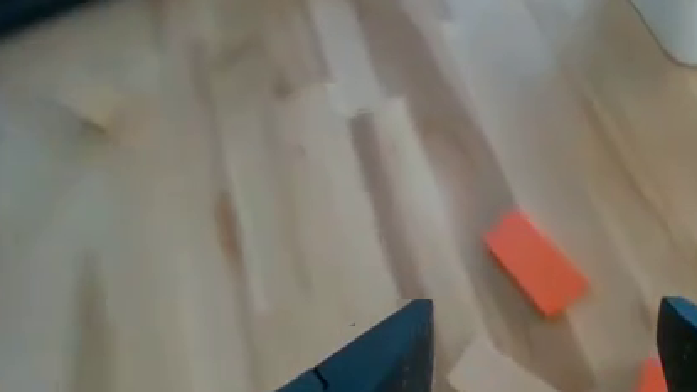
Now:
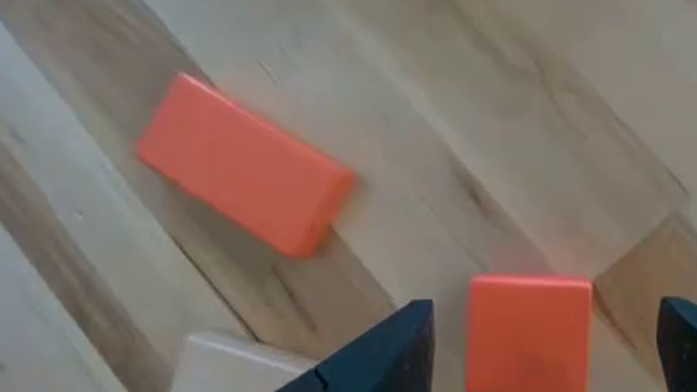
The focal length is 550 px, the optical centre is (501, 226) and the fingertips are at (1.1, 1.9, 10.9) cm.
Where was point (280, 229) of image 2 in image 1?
[544, 296]
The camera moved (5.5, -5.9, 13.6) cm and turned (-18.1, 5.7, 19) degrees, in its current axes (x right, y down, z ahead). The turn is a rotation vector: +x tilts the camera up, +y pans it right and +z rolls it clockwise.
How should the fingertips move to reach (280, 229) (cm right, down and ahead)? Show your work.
Match in image 1: (544, 296)
Lens distortion: small
Corrected for the turn = (544, 296) rotated by (18.1, -5.7, -19) degrees = (482, 115)
Disparity in x = 482 - 280 = 202 px
Pixels from centre = 482 - 501 = -19 px
Depth = (focal length * move right - pixels from centre * move ahead) / disparity = (550 * 5.5 - (-19) * 13.6) / 202 = (3025 - (-258.4)) / 202 = 3283.4 / 202 = 16.3 cm
Right of the camera = (x - centre x) * depth / focal length = (280 - 501) * 16.3 / 550 = -6.5 cm
Down from the camera = (y - centre y) * depth / focal length = (229 - 226) * 16.3 / 550 = 0.1 cm
Offset = (right, down, depth) - fingertips = (-6.5, 0.1, 16.3) - (1.1, 1.9, 10.9) = (-7.6, -1.8, 5.4) cm
If I closed now, would that point be between the fingertips? no
